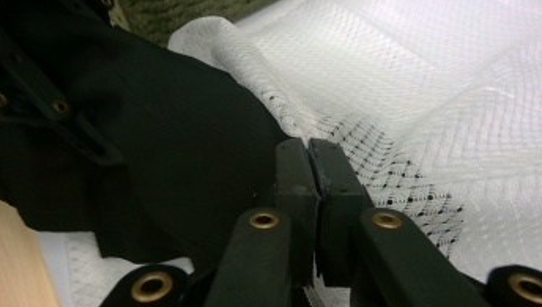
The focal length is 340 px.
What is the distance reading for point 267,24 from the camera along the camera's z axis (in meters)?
0.331

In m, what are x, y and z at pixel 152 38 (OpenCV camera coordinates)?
(-0.099, -0.096, 0.283)

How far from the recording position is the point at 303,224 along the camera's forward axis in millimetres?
81

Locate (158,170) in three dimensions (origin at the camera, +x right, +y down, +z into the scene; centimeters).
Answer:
(-5.4, 0.8, 16.6)

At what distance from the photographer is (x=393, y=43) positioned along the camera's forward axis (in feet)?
1.033

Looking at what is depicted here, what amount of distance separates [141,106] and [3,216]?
0.175 meters

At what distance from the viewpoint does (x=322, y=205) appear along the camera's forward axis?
0.082 metres

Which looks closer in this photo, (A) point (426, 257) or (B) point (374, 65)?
(A) point (426, 257)

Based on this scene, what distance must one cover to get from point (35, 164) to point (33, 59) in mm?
54

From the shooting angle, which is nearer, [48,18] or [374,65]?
[48,18]

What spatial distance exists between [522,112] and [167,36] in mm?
299

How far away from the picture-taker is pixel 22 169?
0.552 ft

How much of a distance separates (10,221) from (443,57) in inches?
14.79

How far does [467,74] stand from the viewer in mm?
294

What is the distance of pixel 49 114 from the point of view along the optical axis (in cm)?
13.3

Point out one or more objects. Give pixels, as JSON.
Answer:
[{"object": "white mesh bag", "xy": [449, 90]}]

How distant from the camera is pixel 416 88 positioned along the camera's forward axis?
11.36 inches

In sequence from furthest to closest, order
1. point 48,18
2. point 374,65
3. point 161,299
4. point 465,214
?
1. point 374,65
2. point 465,214
3. point 48,18
4. point 161,299
